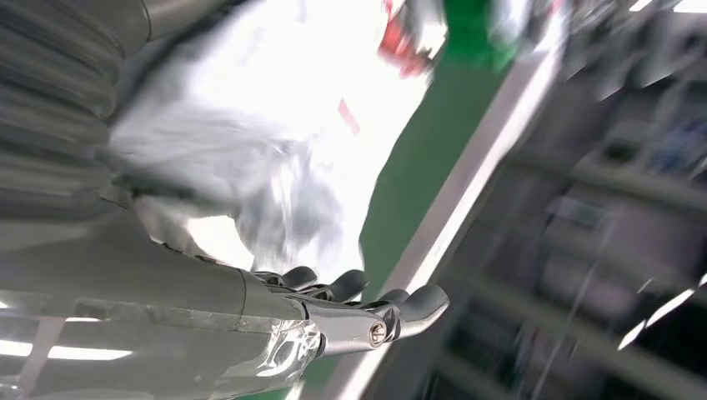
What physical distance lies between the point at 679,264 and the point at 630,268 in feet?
0.971

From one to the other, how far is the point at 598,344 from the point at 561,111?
6.177ft

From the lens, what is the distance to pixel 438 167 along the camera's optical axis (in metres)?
0.695

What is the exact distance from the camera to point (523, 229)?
9.152ft

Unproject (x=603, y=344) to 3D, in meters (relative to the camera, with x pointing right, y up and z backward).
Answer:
(1.565, -0.879, -2.221)

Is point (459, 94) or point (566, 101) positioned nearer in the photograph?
point (459, 94)

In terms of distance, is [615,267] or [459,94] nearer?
[459,94]

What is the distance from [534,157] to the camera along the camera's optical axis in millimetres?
2800

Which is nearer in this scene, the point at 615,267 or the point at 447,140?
the point at 447,140

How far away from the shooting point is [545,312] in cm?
243.8

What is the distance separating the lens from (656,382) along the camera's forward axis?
6.771ft

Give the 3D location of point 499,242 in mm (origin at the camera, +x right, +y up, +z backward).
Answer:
(1170, -308, -2859)

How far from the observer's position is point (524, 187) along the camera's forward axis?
9.584ft

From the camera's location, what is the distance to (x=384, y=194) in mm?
587

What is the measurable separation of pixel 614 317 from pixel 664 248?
0.576 m

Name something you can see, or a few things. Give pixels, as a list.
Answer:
- parcel [274, 134]

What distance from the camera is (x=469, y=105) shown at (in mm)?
707

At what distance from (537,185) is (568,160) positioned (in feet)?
1.012
